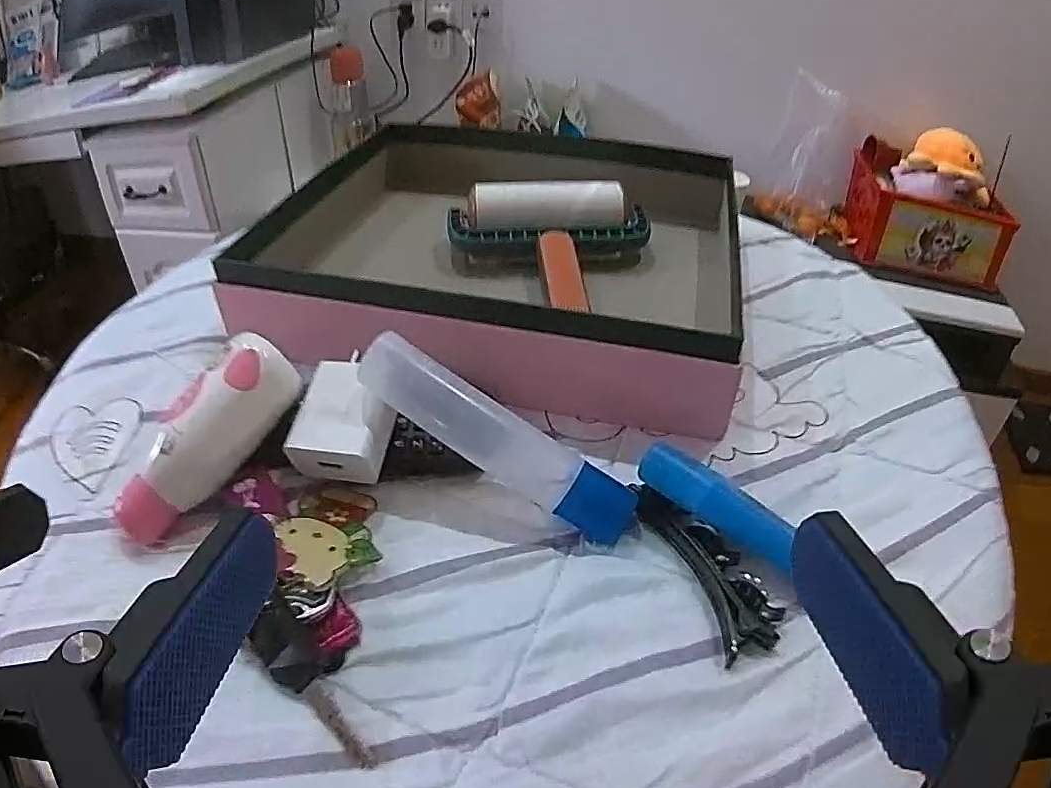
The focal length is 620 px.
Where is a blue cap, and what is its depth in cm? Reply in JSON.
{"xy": [599, 503], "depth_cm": 23.2}
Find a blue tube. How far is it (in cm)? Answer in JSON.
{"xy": [671, 471], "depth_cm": 23.4}
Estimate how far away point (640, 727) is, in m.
0.172
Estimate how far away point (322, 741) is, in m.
0.166
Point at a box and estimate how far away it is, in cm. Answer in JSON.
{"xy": [943, 241], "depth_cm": 95.0}
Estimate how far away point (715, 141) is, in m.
1.168
